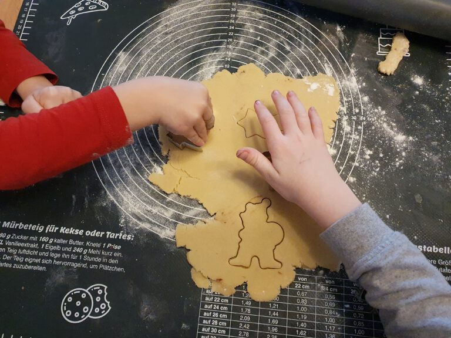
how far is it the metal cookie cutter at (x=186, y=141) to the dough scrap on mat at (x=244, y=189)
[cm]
The straight-line distance between the metal cookie cutter at (x=186, y=141) and the dough scrap on mat at (x=244, y=189) is 9.4 centimeters.
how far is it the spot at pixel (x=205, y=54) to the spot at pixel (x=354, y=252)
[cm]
The straight-line distance between the spot at pixel (x=205, y=54) and the spot at pixel (x=354, y=252) is 34.4 centimeters.
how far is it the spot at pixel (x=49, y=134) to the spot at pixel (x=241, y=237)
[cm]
The straight-line distance between the spot at pixel (x=49, y=134) and the spot at pixel (x=241, y=237) is 25.1 centimeters.
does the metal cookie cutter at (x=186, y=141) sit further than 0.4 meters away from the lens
Yes
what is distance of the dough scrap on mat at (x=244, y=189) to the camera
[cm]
The dough scrap on mat at (x=244, y=189) is at a depth of 63.9 centimeters.
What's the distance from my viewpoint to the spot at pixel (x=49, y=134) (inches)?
Seen from the camera, the spot at pixel (x=49, y=134) lies at a depth of 22.4 inches.
